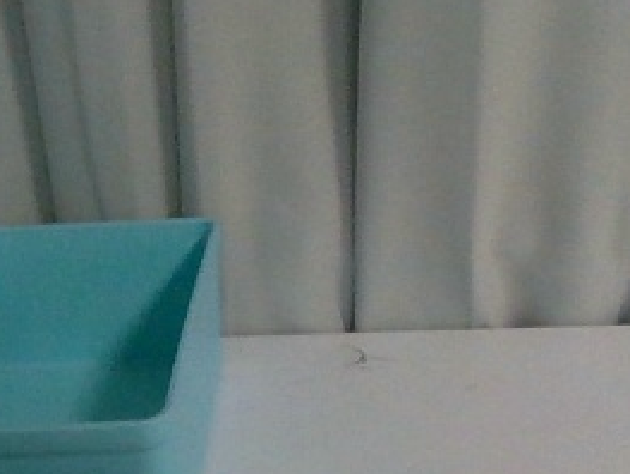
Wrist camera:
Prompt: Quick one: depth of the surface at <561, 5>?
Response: I'd estimate 0.595 meters.

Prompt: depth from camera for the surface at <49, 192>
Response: The camera is 0.656 meters from the surface at <49, 192>.

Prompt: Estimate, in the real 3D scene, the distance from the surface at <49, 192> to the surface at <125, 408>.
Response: The distance is about 0.158 meters.

